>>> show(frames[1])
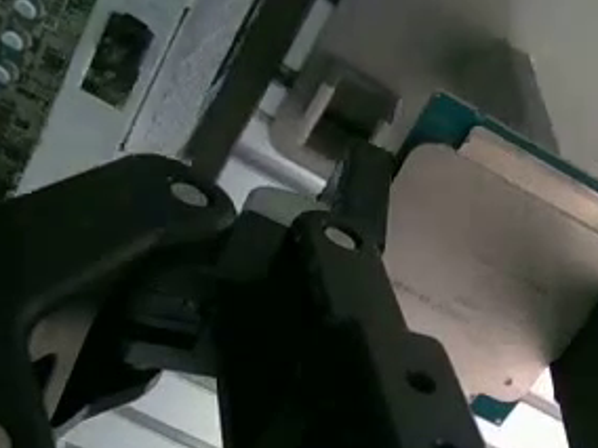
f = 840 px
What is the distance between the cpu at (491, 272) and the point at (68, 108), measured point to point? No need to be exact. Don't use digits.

One hundred two millimetres

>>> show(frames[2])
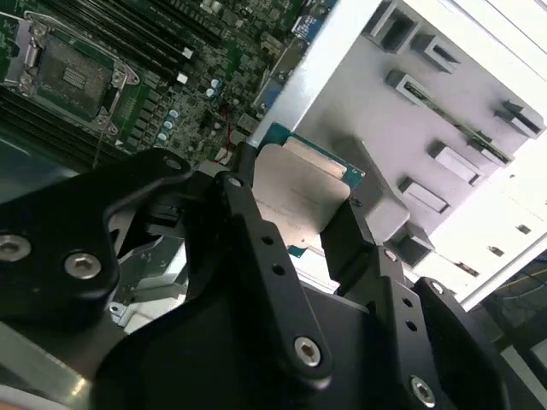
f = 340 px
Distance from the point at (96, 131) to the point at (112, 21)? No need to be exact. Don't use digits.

One hundred four millimetres

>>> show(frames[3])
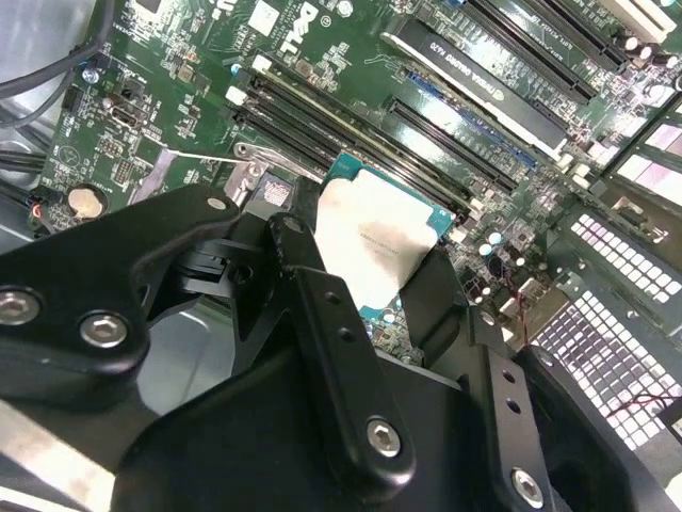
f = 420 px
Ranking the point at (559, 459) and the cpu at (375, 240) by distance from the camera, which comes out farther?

The cpu at (375, 240)

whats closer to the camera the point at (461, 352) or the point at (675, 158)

The point at (461, 352)

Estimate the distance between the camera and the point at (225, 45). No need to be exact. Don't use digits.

Two hundred twenty-three millimetres

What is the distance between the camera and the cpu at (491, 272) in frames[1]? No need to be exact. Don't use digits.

One hundred thirty-nine millimetres

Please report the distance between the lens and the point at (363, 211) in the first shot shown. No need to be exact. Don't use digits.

One hundred twenty-three millimetres

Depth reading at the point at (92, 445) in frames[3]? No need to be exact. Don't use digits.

Fifty-five millimetres

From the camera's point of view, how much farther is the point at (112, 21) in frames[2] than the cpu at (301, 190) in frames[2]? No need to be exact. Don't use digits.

One hundred forty-four millimetres

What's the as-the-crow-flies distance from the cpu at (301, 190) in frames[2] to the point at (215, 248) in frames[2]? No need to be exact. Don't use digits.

Fifty-eight millimetres

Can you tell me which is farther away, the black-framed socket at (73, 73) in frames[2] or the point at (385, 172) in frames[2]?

The point at (385, 172) in frames[2]

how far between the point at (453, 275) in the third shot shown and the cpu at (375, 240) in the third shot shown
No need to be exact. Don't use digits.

Twenty-eight millimetres

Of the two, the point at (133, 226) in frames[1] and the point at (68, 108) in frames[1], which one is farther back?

The point at (68, 108) in frames[1]

